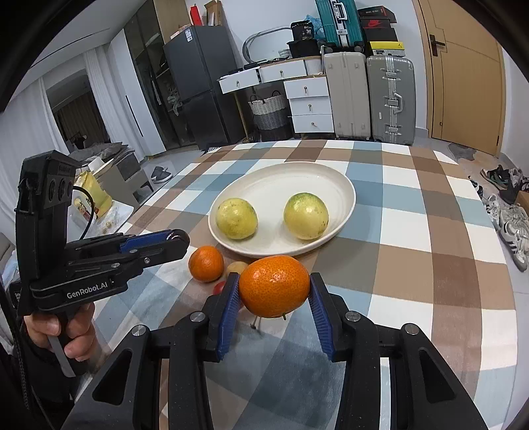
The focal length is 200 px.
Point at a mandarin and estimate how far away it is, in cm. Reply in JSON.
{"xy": [274, 286], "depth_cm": 9.7}
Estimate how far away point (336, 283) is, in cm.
16.2
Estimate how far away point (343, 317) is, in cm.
7.5
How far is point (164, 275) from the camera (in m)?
0.219
